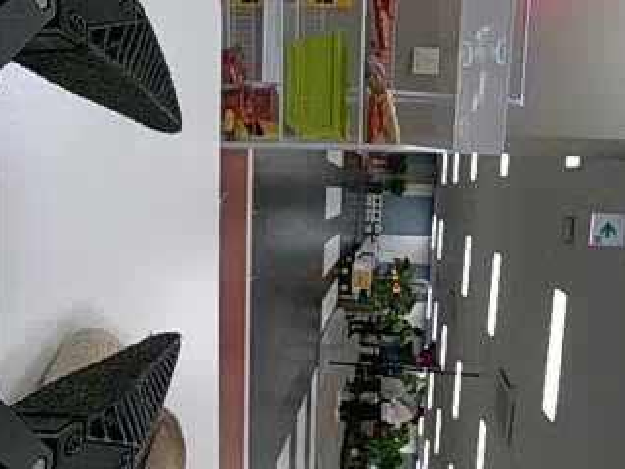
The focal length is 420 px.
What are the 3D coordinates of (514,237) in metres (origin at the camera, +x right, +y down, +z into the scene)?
(2.691, 0.038, 5.416)

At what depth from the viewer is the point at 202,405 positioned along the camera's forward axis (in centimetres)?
55.2

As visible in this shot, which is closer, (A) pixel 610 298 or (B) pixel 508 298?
(A) pixel 610 298

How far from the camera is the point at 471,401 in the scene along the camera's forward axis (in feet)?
23.508

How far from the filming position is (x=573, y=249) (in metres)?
3.655

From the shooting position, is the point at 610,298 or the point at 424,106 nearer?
the point at 424,106

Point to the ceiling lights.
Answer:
(553, 356)

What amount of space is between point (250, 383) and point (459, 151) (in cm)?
255.1

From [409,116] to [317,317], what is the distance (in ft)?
14.790

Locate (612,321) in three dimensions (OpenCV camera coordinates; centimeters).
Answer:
(223.3, 64.9, 295.9)

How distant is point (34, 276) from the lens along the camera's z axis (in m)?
0.289

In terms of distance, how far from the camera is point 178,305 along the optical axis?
1.578 feet

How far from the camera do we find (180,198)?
471mm

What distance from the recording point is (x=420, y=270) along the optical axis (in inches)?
349.56

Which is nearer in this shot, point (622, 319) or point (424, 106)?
point (424, 106)

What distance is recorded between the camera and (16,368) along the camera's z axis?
0.280 metres

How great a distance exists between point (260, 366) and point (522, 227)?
3650 millimetres

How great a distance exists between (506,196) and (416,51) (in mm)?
4513
